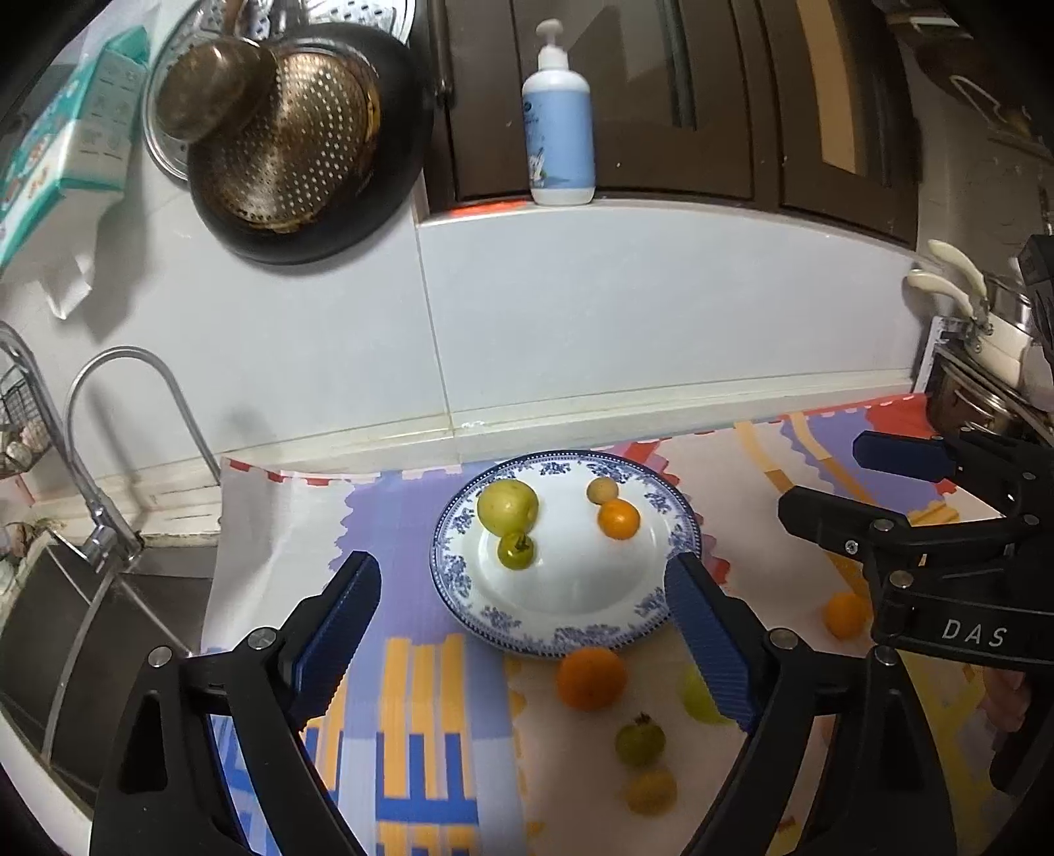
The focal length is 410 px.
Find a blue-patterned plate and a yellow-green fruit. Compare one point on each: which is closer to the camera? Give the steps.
Blue-patterned plate: pixel (591, 590), depth ≈ 28.1 cm
Yellow-green fruit: pixel (506, 506), depth ≈ 31.0 cm
Depths: 28.1 < 31.0
Closer to the camera: blue-patterned plate
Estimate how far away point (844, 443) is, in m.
0.383
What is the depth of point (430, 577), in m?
0.307
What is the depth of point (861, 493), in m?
0.316
